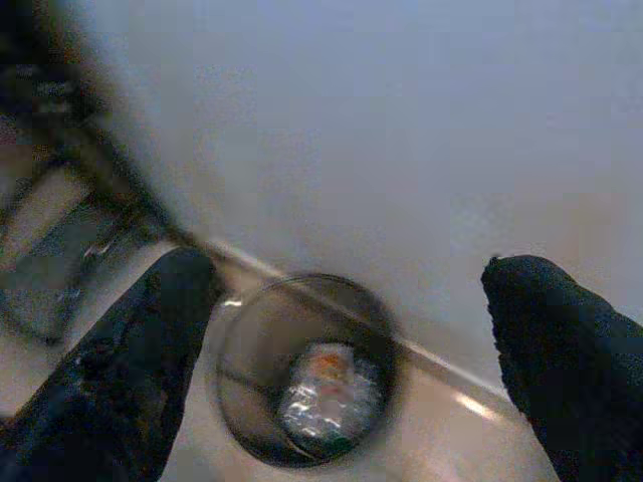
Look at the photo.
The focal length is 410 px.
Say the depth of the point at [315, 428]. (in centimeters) 65.5 centimeters.
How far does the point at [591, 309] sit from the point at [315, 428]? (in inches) 25.8 inches.
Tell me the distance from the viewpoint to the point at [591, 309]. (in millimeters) 72 millimeters.
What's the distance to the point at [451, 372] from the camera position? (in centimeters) 65.2 centimeters.
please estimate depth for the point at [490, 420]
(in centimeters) 67.5 centimeters.
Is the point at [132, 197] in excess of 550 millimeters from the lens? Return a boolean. True
